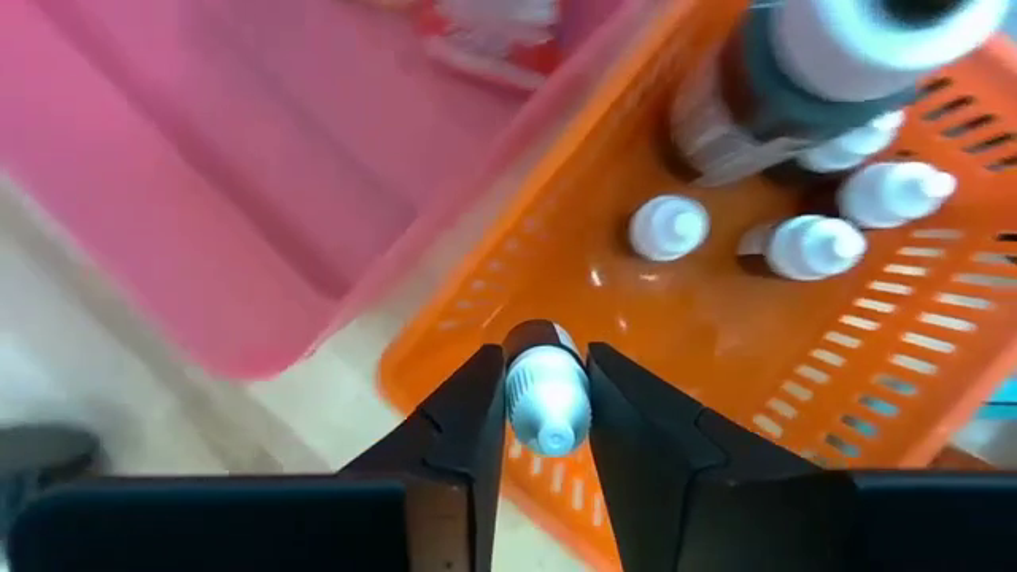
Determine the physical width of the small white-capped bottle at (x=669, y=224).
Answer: 0.8 in.
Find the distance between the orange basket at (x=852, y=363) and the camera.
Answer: 6.0 in.
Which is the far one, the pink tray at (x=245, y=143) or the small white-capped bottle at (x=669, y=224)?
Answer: The pink tray.
